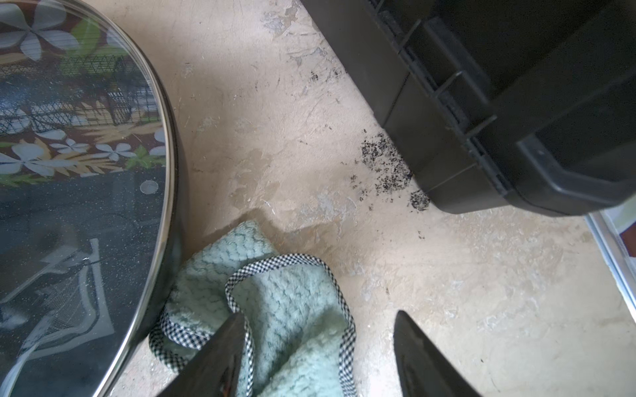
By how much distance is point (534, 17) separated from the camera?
79 millimetres

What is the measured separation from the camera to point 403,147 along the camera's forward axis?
0.659ft

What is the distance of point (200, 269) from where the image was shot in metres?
0.172

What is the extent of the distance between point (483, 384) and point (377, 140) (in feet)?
0.685

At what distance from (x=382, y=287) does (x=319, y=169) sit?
11.5 cm

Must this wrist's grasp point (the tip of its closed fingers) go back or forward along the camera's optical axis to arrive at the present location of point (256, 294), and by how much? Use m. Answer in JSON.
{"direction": "forward", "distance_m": 0.071}

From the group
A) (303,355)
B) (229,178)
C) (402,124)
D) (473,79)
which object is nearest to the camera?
(473,79)

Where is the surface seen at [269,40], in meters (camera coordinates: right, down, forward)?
(-0.053, -0.165, 0.251)

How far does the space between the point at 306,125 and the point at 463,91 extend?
146mm

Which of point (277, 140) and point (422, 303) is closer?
point (422, 303)

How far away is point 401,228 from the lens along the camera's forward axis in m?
0.203

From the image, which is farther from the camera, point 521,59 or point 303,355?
point 303,355

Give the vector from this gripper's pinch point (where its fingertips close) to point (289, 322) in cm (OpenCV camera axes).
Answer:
(-2.0, 3.4, 6.8)

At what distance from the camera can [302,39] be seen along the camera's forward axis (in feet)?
0.821

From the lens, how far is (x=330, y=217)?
206mm

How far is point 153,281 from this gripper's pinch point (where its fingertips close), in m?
0.087

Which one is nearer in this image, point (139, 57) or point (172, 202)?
point (172, 202)

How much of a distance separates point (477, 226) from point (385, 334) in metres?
0.122

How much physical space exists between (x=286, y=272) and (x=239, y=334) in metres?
0.082

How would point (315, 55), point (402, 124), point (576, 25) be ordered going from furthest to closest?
point (315, 55) → point (402, 124) → point (576, 25)

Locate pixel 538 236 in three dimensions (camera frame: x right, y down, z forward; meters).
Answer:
(0.199, 0.032, 0.199)

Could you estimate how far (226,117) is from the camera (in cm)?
23.1

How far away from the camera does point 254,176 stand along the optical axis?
0.710ft

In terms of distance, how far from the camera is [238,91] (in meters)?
0.237

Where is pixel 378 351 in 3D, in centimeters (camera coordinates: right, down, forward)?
(5.0, 11.7, 18.2)

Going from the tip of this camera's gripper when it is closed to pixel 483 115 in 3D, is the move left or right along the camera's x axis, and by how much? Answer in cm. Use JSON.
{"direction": "right", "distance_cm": 7.7}
